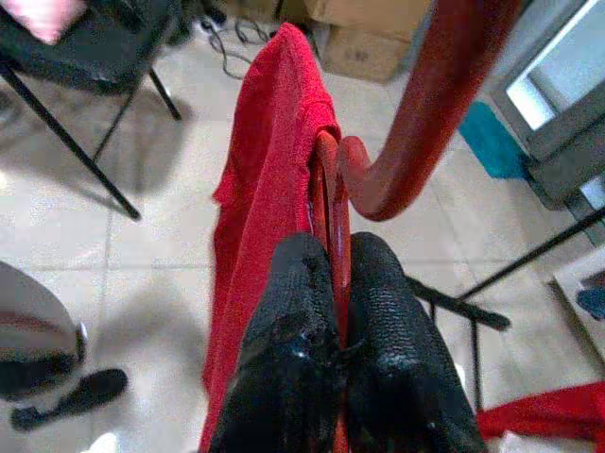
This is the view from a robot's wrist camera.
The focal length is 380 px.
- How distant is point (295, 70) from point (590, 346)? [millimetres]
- 1422 mm
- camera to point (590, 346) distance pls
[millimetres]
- 1168 mm
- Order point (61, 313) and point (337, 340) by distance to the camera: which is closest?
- point (337, 340)
